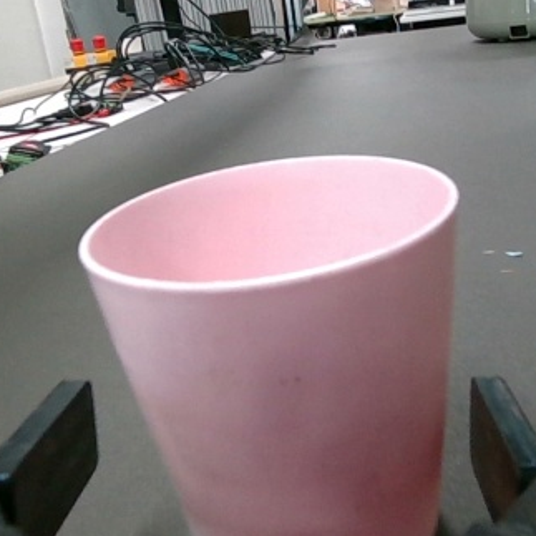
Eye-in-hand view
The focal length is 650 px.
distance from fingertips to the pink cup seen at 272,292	81mm
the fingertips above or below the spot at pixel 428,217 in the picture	below
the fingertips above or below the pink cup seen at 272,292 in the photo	below
